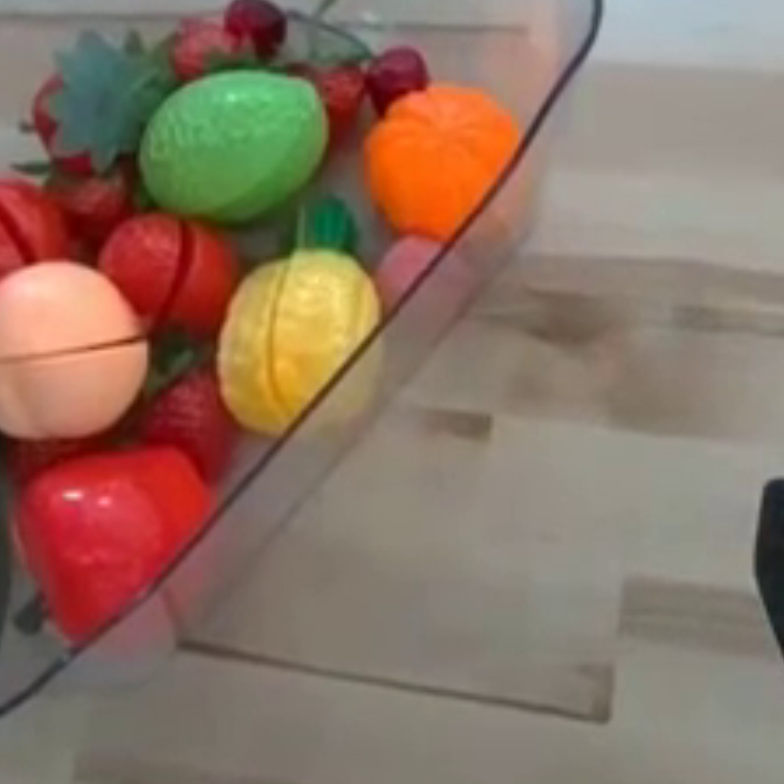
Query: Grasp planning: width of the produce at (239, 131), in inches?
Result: 2.3 in.
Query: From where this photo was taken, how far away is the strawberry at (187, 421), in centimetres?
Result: 34.6 cm.
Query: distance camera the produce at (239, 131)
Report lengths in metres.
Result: 0.353 m.
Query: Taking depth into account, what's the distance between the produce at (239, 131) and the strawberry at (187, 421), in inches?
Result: 3.6 in.
